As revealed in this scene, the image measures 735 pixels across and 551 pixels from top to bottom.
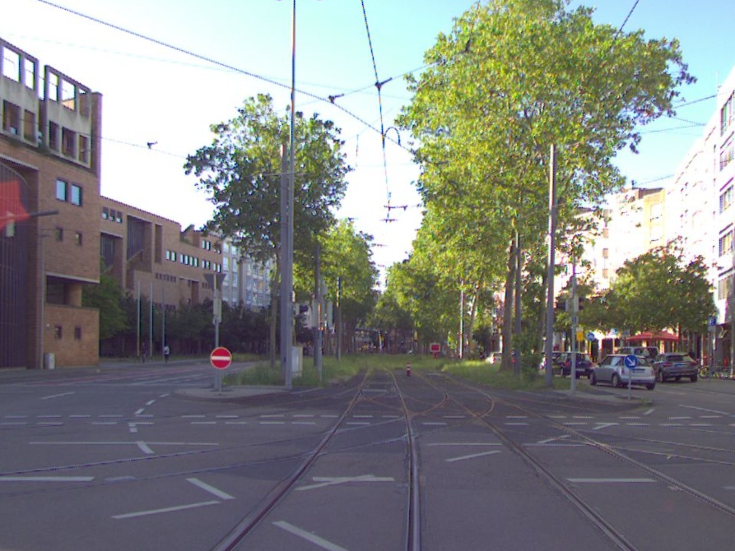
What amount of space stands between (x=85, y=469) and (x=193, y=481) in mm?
1651

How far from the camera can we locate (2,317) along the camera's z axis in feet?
152

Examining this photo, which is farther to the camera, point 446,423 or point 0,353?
point 0,353

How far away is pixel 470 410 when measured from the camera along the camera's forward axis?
1906 cm

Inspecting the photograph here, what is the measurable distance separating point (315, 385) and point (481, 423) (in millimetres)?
14243

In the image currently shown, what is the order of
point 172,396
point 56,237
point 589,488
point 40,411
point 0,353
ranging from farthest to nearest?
1. point 56,237
2. point 0,353
3. point 172,396
4. point 40,411
5. point 589,488

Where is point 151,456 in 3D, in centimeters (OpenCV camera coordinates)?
(-292, 234, 1074)

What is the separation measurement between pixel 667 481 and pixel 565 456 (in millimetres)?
2150

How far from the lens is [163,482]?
8.61 metres

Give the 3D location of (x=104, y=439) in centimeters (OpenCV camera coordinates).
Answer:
(-410, 245, 1239)

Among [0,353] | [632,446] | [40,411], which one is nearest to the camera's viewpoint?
[632,446]

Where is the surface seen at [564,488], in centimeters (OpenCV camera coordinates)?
(215, 224, 888)

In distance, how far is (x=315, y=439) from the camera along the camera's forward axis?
1286cm

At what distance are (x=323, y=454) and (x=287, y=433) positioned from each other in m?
2.79

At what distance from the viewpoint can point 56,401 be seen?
809 inches

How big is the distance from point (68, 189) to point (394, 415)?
46.4 metres

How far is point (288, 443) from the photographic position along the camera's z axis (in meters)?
12.3

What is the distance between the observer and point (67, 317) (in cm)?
5677

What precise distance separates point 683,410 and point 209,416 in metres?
11.4

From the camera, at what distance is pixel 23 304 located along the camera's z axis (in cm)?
5135

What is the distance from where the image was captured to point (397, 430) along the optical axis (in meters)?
14.5

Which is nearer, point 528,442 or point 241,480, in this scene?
point 241,480

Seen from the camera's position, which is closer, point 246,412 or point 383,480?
point 383,480
